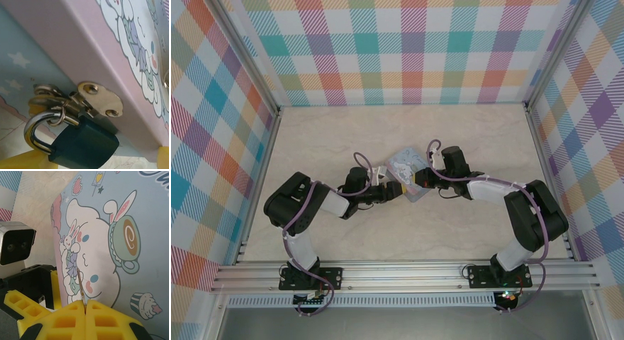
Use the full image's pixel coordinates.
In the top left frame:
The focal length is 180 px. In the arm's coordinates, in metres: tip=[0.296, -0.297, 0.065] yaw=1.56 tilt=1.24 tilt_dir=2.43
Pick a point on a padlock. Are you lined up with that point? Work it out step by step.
Padlock: at (82, 144)
Spot straight below the gripper: (43, 155)
Gap right in the image ≈ -0.024 m (as if seen from straight overhead; perspective puts the point's pixel right of the landing spot)
Gap up in the image ≈ 0.004 m
Image right, in the arm's axes = (cos(yaw), sin(yaw)) = (cos(1.56), sin(1.56)) = (0.011, 1.000)
Image up, in the arm's axes = (-sin(yaw), cos(yaw)) = (-1.000, 0.011)
Move = gap right × image right + gap up × image up = -0.024 × (0.011, 1.000) + 0.004 × (-1.000, 0.011) = (-0.004, -0.024) m
Goal = tip + move = (0.296, -0.297) + (-0.004, -0.024) = (0.292, -0.321) m
Distance to move = √((-0.004)² + (-0.024)²) = 0.024 m
Lined up (within 0.02 m)? 0.024 ≥ 0.02, so no
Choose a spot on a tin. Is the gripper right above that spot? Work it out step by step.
Tin: at (46, 34)
Spot straight below the gripper: (43, 155)
Gap right in the image ≈ -0.061 m
Gap up in the image ≈ 0.030 m
Image right, in the arm's axes = (cos(yaw), sin(yaw)) = (cos(1.56), sin(1.56)) = (0.011, 1.000)
Image up, in the arm's axes = (-sin(yaw), cos(yaw)) = (-1.000, 0.011)
Move = gap right × image right + gap up × image up = -0.061 × (0.011, 1.000) + 0.030 × (-1.000, 0.011) = (-0.031, -0.061) m
Goal = tip + move = (0.296, -0.297) + (-0.031, -0.061) = (0.265, -0.358) m
Distance to move = √((-0.031)² + (-0.061)²) = 0.068 m
Lined up (within 0.02 m)? 0.068 ≥ 0.02, so no
